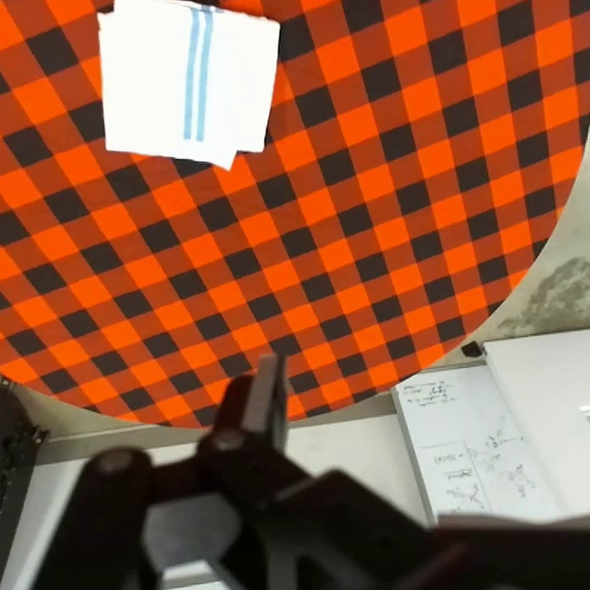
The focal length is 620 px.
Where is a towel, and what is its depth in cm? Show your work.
Position in the image: (187, 52)
Edge pixels: (102, 68), (272, 95)
Size in pixels = √((272 - 102)² + (95 - 68)²) = 172 px
True size ≈ 18.0 cm
Distance from the camera = focal length · true size / size in pixels = 620 · 18.0 / 172 = 64.9 cm
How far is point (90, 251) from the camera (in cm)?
79.3
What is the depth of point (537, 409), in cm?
176.3
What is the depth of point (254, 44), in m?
0.668
